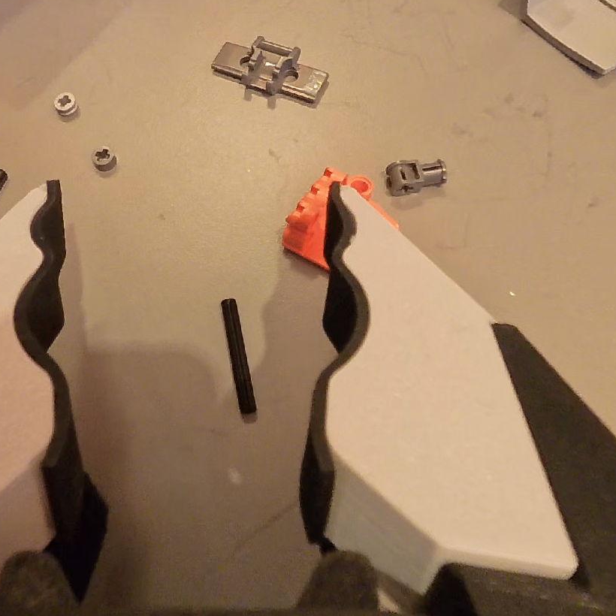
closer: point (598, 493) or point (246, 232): point (598, 493)
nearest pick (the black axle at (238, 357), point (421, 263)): point (421, 263)
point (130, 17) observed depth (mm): 205
